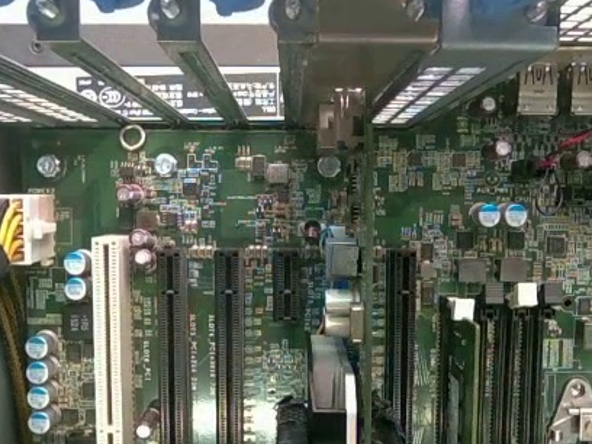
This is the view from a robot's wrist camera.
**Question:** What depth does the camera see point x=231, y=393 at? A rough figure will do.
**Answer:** ~21 centimetres

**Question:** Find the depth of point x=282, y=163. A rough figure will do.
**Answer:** ~21 centimetres

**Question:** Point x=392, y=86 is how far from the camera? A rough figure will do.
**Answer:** ~13 centimetres

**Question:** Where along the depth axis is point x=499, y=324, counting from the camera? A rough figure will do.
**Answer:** ~20 centimetres

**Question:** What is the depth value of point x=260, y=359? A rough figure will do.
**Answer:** ~21 centimetres

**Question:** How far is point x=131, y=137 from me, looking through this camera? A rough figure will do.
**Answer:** ~20 centimetres

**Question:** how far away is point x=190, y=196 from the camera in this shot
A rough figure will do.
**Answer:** ~21 centimetres

